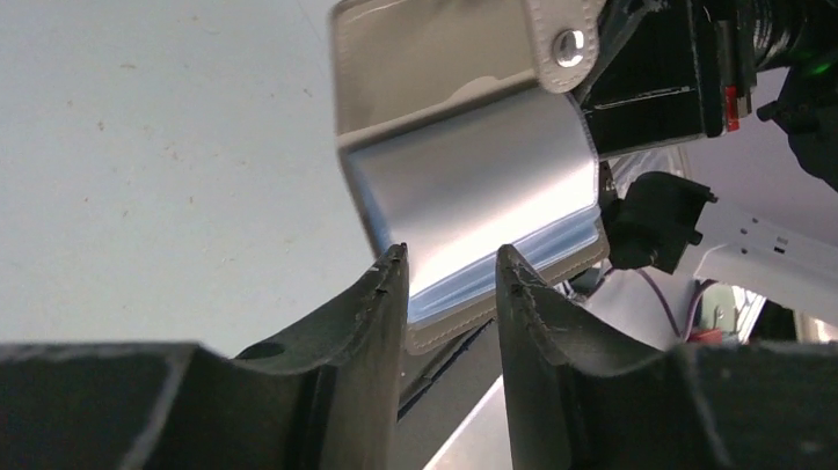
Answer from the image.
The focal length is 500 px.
the card holder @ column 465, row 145 depth value:
0.188 metres
the card holder L-R distance from jaws:
0.005 metres right
